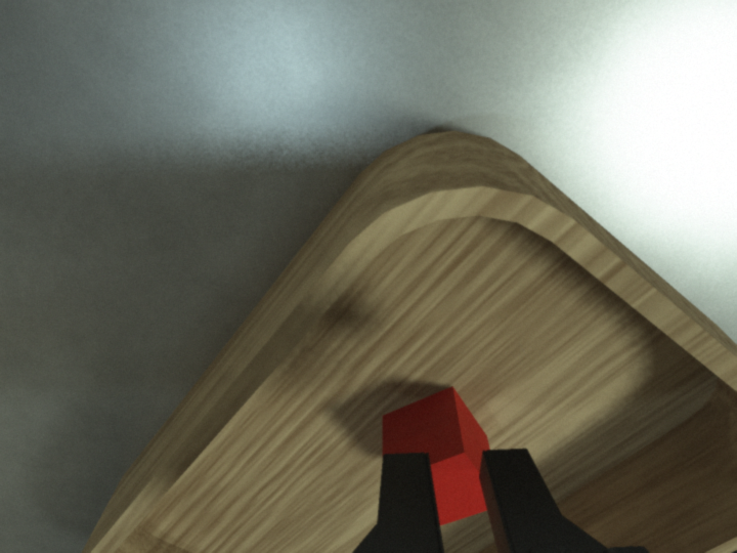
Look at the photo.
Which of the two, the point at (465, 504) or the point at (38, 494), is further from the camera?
the point at (38, 494)
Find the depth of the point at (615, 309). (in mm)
approximately 146 mm
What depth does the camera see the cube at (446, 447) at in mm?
approximately 144 mm
